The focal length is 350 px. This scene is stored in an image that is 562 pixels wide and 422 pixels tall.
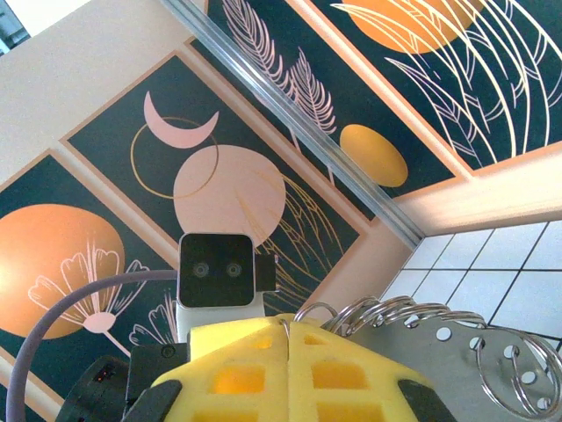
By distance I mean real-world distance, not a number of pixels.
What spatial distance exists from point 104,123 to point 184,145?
17.2cm

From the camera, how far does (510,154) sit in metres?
0.521

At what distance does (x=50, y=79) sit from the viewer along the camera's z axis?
0.723 meters

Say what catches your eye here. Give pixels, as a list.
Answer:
- strip (457, 352)
- ring (316, 315)

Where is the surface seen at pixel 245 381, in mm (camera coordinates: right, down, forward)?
(-7, 35, 72)

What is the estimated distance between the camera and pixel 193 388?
0.202 ft

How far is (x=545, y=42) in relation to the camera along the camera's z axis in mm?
386

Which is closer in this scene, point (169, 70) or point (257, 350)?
point (257, 350)

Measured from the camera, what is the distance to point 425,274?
695 millimetres

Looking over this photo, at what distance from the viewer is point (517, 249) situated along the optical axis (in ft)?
1.771

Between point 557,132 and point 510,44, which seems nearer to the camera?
point 510,44

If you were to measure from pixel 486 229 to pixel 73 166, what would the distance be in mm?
828

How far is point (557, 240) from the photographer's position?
0.489m

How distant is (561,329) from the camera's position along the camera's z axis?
1.278 feet

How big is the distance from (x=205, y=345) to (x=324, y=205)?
0.741m

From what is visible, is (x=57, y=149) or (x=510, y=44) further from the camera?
(x=57, y=149)

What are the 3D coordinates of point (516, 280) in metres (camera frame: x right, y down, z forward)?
(0.339, 0.094, 0.493)

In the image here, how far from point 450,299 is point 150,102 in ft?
2.370
